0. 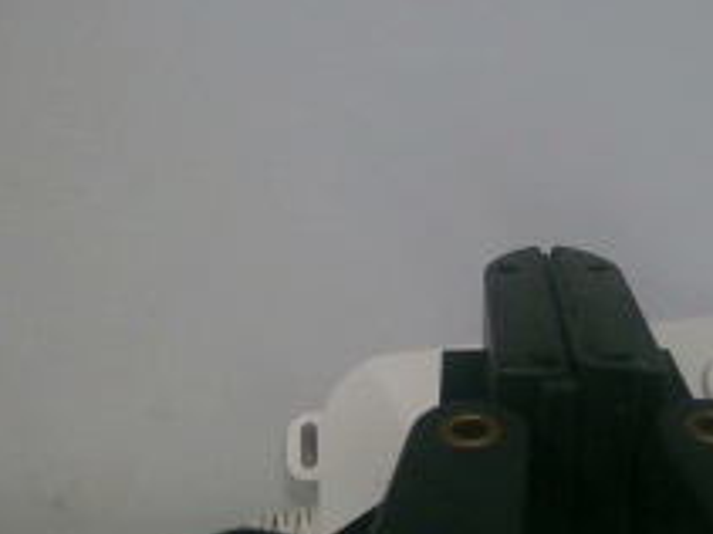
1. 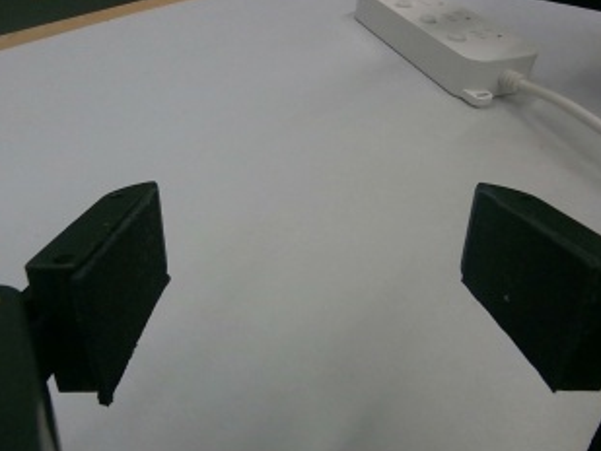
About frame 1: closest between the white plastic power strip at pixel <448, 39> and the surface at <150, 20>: The white plastic power strip at pixel <448, 39>
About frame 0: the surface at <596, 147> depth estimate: 0.21 m
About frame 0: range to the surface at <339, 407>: 0.15 m
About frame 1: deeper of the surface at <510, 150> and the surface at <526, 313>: The surface at <510, 150>
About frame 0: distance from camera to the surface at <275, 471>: 0.18 m
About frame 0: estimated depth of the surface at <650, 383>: 0.07 m
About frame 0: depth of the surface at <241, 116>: 0.24 m
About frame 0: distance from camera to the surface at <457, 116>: 0.23 m
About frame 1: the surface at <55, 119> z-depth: 0.31 m
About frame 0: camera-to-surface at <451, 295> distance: 0.20 m
